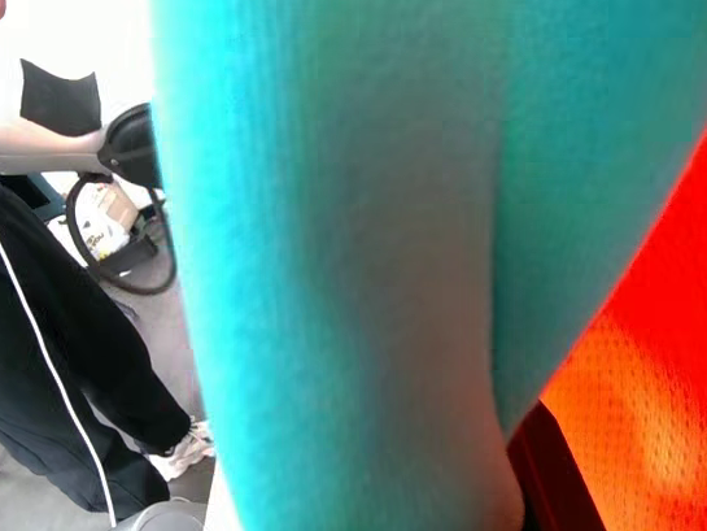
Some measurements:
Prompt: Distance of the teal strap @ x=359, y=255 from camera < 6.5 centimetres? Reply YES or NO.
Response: YES

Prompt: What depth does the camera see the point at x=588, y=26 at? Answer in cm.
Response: ~4.9 centimetres

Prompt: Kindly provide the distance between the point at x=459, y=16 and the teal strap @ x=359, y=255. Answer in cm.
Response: ~2.4 centimetres

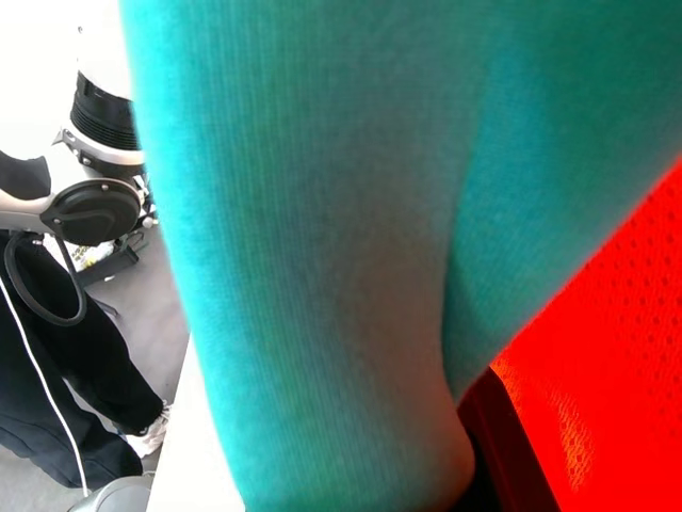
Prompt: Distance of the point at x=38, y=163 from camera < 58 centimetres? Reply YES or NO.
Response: YES

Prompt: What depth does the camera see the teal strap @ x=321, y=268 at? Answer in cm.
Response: ~4.8 centimetres

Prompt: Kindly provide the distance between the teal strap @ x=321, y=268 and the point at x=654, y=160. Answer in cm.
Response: ~4.3 centimetres

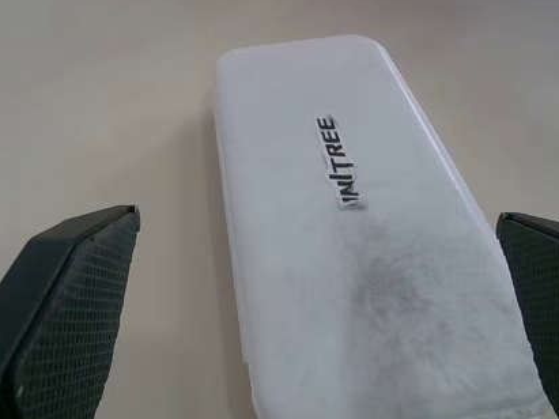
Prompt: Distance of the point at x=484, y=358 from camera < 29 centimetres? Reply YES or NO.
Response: YES

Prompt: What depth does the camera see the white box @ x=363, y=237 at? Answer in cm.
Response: ~14.9 centimetres

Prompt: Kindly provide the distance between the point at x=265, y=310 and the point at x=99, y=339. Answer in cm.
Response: ~6.0 centimetres

